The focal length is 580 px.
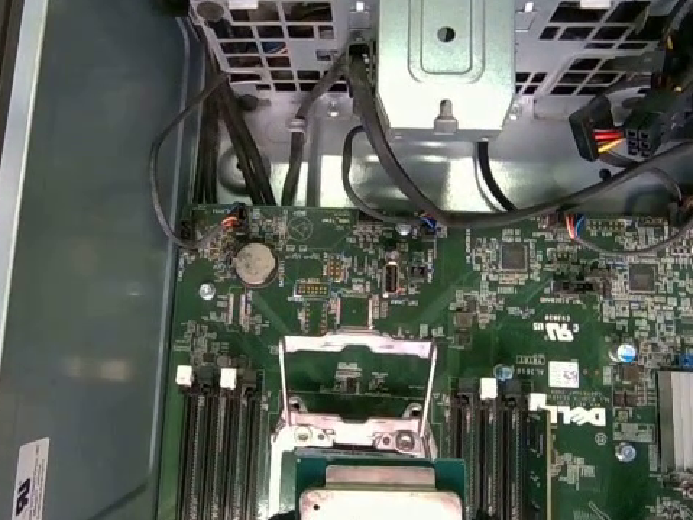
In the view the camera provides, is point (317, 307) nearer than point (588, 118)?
No

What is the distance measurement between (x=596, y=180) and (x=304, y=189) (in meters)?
0.144

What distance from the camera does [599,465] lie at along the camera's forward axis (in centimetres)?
26.6

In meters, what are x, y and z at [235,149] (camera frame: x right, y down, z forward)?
(-0.055, -0.054, 0.276)

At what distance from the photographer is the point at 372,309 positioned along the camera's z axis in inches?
10.71

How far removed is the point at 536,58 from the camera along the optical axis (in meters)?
0.225

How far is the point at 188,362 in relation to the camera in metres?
0.263

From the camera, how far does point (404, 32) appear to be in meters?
0.188

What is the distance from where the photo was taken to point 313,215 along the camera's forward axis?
0.277 m

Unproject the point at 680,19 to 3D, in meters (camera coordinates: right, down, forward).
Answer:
(0.106, -0.077, 0.190)

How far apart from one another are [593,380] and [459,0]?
0.589ft

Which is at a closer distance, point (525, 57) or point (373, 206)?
point (525, 57)

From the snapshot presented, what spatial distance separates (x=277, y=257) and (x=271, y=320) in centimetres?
3.0

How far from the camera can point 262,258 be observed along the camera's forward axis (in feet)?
0.879

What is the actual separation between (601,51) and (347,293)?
14.3 centimetres

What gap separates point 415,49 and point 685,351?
193 mm

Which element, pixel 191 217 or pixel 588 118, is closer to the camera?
pixel 588 118

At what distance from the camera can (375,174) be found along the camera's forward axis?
0.930ft

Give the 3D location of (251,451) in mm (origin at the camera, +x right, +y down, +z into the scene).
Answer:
(-44, 87, 260)

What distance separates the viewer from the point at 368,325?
0.890 ft

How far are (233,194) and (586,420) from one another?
0.196 m
